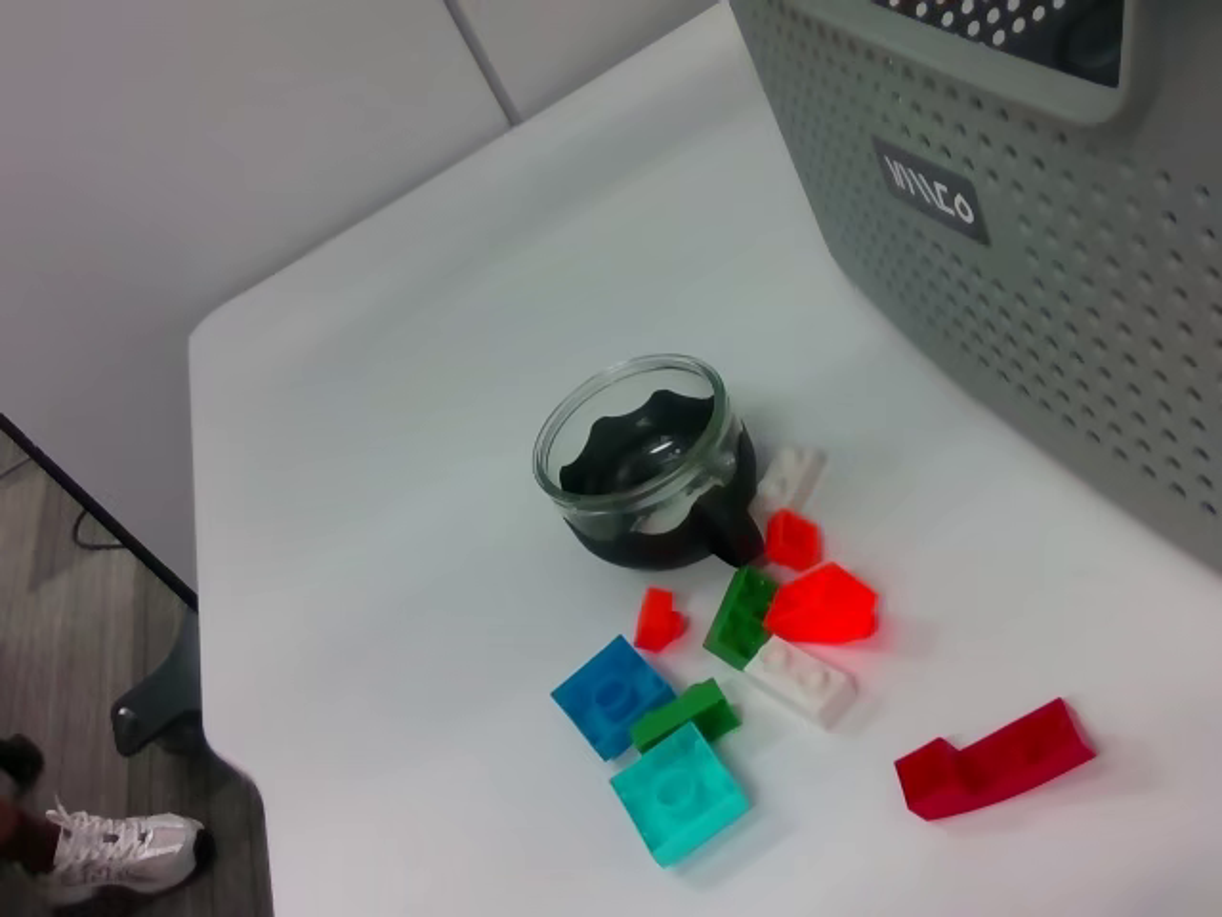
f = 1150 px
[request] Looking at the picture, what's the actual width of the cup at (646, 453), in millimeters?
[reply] 80 millimeters.
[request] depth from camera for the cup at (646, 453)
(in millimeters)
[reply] 444 millimeters.
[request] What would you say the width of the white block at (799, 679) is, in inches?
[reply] 0.7 inches.
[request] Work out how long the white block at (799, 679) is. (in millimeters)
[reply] 32 millimeters.
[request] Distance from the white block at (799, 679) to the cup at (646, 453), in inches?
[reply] 4.8 inches.
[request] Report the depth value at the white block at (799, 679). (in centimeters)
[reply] 35.7 centimeters.
